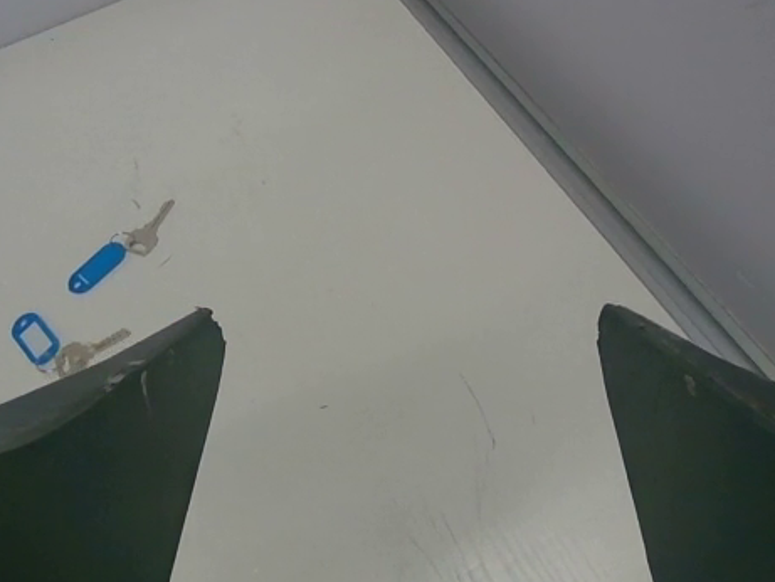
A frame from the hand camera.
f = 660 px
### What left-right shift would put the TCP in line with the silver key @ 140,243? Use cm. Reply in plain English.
To line the gripper up with the silver key @ 140,243, it needs to move 20.8 cm left.

